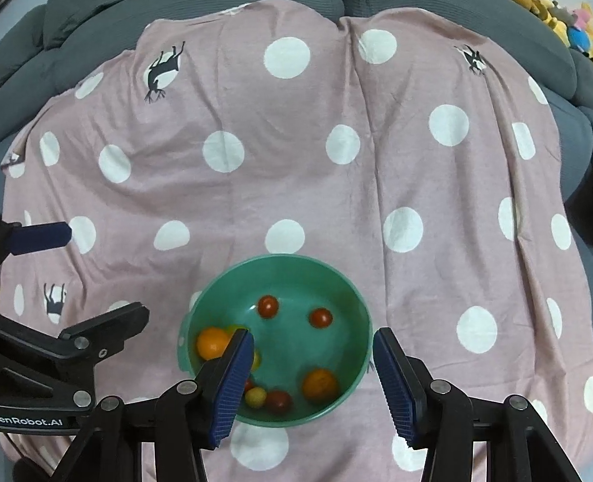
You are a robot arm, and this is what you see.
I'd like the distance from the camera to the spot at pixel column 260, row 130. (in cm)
About 39.6 centimetres.

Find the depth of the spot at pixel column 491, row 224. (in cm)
It's 33.8 centimetres away.

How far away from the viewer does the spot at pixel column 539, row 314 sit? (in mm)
Looks like 274 millimetres.

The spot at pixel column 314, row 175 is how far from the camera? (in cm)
Maybe 45.7 centimetres.

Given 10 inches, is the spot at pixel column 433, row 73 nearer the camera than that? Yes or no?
No.

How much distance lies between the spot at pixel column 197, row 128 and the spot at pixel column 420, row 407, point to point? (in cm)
It comes to 42.7 centimetres.

